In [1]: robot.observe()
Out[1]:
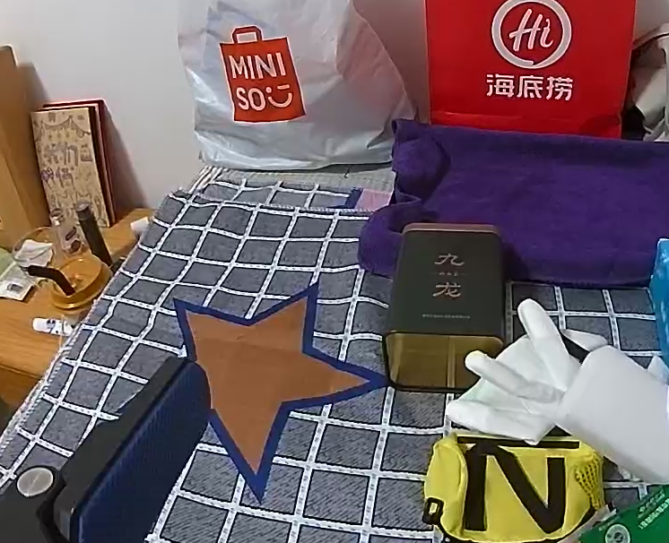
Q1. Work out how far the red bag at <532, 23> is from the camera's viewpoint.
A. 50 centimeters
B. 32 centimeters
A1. A

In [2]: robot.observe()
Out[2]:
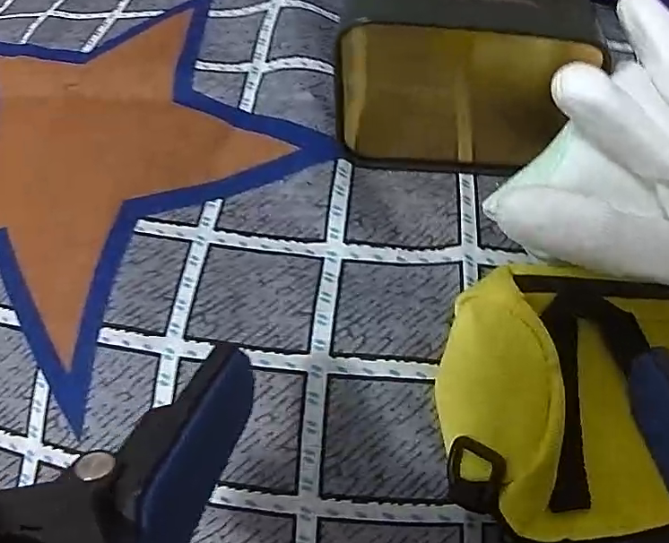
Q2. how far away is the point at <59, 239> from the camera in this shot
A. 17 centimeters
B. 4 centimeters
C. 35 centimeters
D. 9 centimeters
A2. A

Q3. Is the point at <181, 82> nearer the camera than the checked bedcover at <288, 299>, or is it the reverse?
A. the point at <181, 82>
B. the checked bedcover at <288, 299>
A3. B

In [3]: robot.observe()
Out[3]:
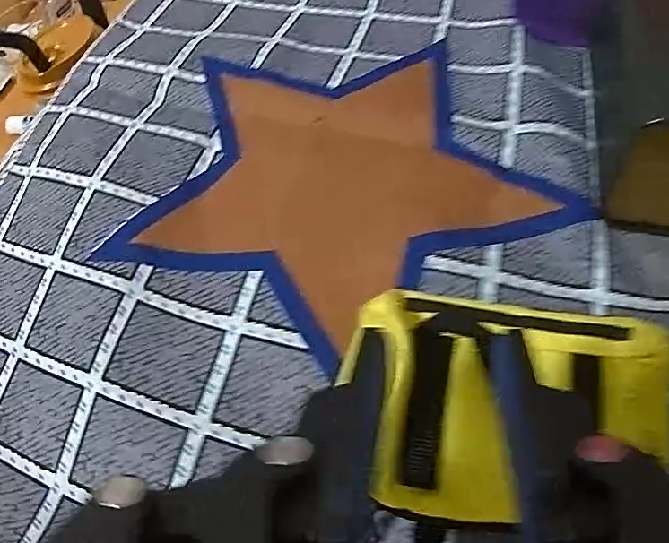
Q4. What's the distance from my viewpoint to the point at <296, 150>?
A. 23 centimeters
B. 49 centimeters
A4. A

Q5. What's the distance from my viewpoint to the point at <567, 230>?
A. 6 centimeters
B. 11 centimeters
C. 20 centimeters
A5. C

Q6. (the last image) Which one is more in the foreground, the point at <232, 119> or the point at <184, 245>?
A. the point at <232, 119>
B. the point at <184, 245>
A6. B

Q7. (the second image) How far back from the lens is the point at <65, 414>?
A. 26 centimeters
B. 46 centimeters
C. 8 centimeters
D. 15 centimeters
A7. D

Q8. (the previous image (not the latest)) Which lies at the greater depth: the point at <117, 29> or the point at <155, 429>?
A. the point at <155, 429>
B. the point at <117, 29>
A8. B

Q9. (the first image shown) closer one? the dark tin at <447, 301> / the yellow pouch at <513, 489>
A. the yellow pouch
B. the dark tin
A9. A

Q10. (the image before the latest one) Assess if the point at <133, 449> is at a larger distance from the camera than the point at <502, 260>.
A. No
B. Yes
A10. A

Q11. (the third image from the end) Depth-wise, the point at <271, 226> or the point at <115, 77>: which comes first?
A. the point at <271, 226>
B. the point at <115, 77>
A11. A

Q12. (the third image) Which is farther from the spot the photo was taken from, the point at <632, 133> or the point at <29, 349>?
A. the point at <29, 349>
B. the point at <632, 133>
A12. A

